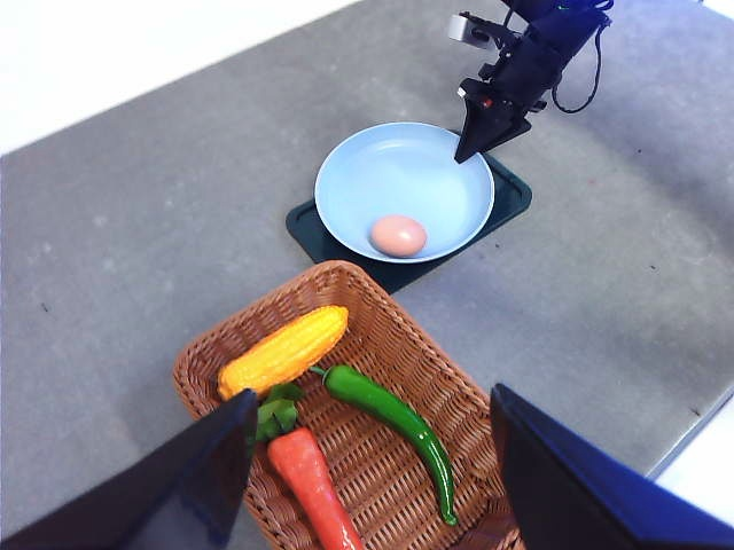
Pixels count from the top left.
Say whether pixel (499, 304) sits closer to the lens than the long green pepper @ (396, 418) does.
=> No.
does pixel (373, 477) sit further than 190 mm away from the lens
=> Yes.
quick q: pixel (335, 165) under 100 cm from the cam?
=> Yes.
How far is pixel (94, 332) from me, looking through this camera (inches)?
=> About 21.7 in from the camera.
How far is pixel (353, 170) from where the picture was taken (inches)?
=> About 25.4 in.
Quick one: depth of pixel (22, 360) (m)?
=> 0.535 m or so.
